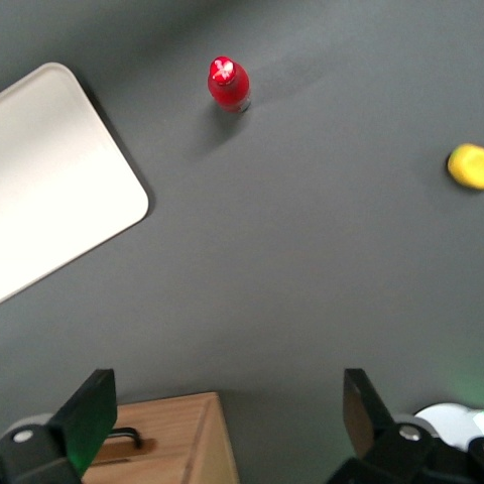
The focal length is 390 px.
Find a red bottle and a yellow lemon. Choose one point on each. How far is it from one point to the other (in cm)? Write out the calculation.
Red bottle: pixel (228, 83), depth ≈ 42.6 cm
Yellow lemon: pixel (474, 167), depth ≈ 57.1 cm
Offset across the image ≈ 36.2 cm
Depth offset = 57.1 - 42.6 = 14.5 cm
Straight-line distance = √(offset across the image² + depth offset²) = √(36.2² + 14.5²) = 39.0 cm
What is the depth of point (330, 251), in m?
0.64
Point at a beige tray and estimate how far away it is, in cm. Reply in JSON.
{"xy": [23, 180], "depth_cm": 63.1}
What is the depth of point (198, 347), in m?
0.69
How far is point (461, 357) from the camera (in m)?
0.68
